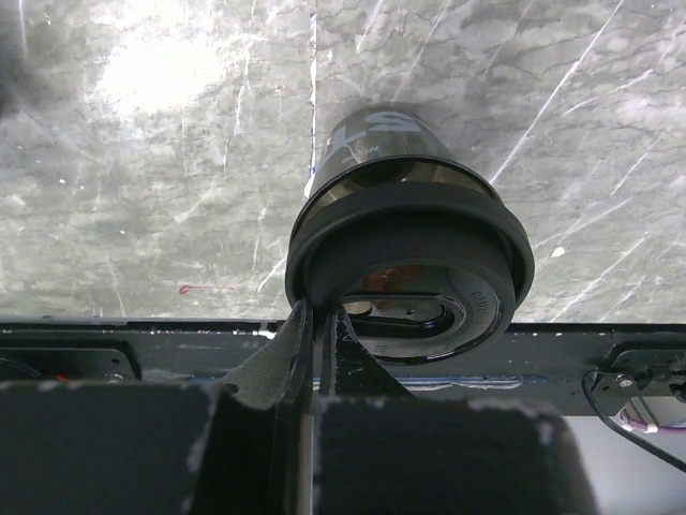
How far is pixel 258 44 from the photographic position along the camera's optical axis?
0.20 metres

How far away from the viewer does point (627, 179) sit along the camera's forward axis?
258 mm

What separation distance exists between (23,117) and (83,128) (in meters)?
0.03

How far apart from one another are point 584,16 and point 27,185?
31.9 cm

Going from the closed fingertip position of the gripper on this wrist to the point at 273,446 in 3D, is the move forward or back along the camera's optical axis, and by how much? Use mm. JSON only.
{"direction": "back", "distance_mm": 98}

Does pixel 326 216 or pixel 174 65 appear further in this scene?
pixel 174 65

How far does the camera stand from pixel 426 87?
220 millimetres

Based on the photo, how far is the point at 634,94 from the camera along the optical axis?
22.5cm

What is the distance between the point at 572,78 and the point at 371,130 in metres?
0.12

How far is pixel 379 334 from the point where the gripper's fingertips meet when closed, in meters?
0.02

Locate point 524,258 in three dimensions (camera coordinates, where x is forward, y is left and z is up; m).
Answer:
(0.138, -0.060, 0.001)

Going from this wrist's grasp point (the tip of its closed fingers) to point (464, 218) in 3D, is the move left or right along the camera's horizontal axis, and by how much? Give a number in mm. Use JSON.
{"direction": "right", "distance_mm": 43}

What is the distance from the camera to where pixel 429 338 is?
0.15m

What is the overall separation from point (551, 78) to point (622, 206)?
108 millimetres

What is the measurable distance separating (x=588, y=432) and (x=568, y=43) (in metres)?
0.41

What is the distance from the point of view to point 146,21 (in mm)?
197

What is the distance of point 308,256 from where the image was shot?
13.8 centimetres

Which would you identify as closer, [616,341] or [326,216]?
[326,216]

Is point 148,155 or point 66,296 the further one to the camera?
point 66,296

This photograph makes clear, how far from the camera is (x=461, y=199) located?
0.408 feet

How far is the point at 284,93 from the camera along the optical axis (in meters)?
0.22

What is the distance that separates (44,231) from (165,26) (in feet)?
0.53

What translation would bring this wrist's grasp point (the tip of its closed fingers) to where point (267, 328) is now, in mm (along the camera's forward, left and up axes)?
(187, 53, -37)

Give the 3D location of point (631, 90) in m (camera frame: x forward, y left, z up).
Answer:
(0.224, -0.157, 0.091)

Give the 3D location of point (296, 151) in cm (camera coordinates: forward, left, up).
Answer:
(24.1, 2.6, 6.2)

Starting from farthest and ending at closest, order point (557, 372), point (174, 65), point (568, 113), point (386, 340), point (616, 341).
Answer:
1. point (557, 372)
2. point (616, 341)
3. point (568, 113)
4. point (174, 65)
5. point (386, 340)

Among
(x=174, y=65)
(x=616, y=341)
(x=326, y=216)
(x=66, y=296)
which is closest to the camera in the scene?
(x=326, y=216)
